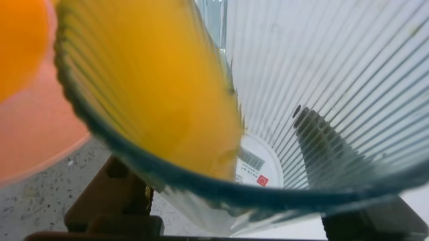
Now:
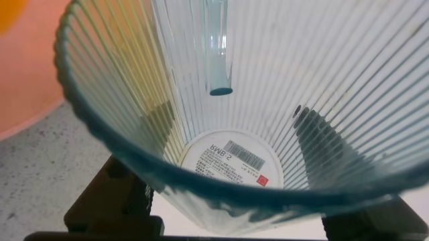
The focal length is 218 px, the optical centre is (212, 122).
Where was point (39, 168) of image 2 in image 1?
hidden
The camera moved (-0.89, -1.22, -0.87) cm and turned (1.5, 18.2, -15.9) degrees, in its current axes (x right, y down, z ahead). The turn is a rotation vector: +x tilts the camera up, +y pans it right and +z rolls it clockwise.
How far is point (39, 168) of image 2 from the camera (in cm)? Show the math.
Match in image 1: hidden, so can't triangulate
Depth by eye ≈ 19.3 cm
